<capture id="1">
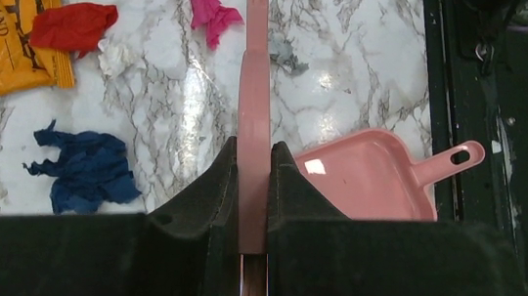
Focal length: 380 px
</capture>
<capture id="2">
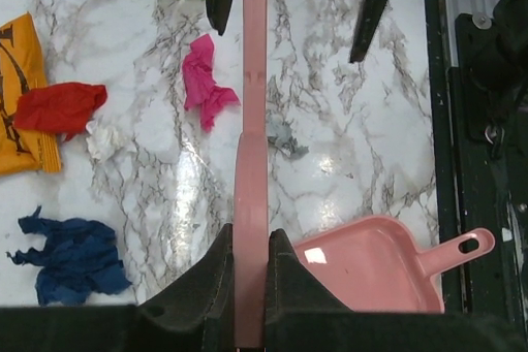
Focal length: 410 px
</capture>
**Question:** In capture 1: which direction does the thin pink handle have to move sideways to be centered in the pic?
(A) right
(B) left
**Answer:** B

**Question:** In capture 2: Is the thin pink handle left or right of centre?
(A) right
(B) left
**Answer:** A

